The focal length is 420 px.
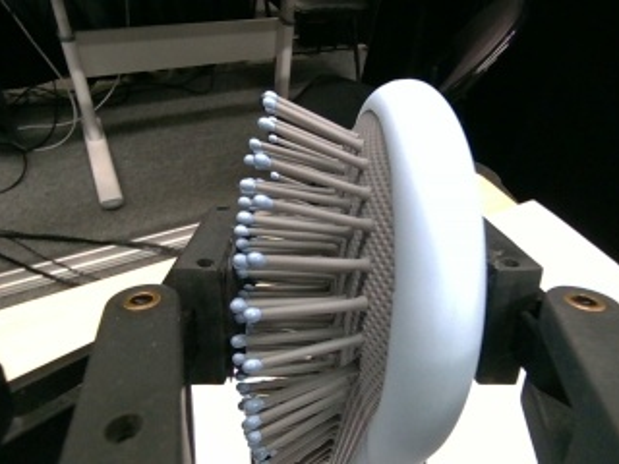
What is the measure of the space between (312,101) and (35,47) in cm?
104.0

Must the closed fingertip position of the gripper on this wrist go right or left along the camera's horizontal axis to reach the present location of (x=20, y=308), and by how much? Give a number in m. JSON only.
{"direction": "left", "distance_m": 0.271}

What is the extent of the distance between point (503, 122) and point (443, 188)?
4.028ft

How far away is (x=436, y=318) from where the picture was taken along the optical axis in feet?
0.21

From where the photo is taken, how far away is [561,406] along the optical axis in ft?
0.23

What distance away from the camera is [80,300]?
0.39m

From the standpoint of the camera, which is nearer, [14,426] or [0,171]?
[14,426]

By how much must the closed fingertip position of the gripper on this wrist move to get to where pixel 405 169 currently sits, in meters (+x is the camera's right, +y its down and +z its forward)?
(0.006, -0.013, -0.038)

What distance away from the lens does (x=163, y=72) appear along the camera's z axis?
1947 millimetres

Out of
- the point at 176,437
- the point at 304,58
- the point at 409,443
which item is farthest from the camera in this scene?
the point at 304,58

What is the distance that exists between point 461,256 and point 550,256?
47.4 centimetres

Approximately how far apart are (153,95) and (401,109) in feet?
6.35

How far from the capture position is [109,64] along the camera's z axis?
1384 mm

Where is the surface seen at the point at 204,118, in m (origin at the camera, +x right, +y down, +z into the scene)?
(-0.431, -0.463, 1.721)

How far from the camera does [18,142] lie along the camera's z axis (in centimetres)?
138.8

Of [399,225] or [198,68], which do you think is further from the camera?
[198,68]

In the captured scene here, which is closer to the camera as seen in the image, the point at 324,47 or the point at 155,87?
the point at 155,87

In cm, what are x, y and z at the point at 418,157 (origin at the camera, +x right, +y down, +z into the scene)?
(1.9, -1.3, 7.3)

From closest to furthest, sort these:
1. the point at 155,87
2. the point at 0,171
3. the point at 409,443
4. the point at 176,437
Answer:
the point at 176,437 < the point at 409,443 < the point at 0,171 < the point at 155,87

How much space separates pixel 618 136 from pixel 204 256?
103.7 centimetres

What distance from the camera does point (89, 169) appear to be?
1.44 metres

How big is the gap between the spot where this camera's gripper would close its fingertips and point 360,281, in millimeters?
29

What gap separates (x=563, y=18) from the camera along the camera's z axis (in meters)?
0.92

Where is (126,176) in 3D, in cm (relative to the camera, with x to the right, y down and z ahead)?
(-62.1, -18.7, 142.9)

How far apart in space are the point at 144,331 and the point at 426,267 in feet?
0.15

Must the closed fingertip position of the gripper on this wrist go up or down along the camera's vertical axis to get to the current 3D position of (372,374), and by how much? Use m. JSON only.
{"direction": "down", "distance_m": 0.024}

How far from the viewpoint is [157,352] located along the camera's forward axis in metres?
0.06
